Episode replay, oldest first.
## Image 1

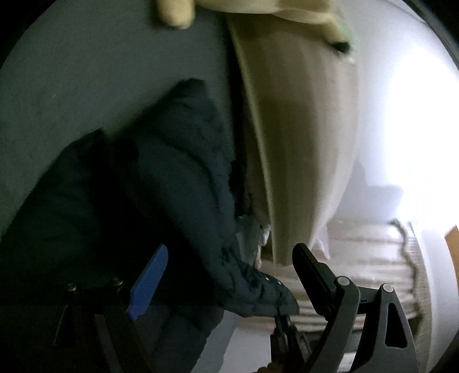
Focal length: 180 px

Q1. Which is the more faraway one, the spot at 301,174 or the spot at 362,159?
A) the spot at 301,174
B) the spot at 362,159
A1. B

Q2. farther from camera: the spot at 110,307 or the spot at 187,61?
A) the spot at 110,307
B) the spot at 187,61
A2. B

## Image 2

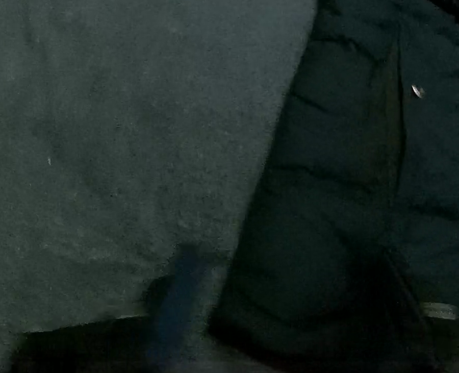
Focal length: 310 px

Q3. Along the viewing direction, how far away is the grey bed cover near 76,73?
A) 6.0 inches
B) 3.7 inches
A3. A

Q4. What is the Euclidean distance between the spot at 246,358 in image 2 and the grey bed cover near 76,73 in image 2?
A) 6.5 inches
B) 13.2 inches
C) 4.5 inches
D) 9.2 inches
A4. A

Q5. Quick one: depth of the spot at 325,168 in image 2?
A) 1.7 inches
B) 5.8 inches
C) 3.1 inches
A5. B

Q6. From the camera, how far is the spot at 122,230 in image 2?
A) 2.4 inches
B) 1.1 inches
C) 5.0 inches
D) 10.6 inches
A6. C

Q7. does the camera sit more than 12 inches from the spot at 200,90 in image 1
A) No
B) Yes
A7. A

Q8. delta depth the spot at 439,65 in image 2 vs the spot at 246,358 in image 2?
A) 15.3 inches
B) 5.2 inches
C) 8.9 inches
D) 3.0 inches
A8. D

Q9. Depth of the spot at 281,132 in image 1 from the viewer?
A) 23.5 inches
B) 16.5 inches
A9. B

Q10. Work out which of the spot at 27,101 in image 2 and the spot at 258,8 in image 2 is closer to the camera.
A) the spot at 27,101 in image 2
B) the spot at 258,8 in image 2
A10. A

